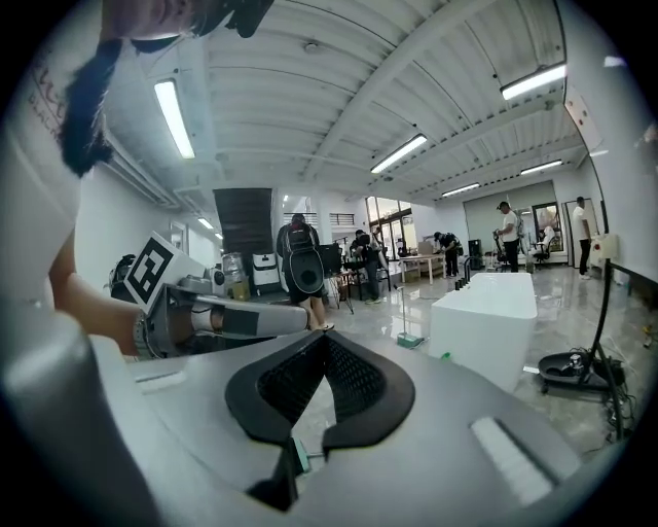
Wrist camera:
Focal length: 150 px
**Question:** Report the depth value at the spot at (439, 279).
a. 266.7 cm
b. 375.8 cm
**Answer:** b

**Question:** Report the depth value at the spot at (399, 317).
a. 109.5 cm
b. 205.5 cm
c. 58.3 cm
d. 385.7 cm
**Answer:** b

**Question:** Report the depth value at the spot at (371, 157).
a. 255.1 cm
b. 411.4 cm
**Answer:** a

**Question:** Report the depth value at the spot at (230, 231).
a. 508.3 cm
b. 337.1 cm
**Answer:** b

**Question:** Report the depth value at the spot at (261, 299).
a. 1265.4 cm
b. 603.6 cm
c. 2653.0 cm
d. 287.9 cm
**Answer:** d

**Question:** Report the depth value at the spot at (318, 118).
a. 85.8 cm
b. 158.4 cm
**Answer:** b

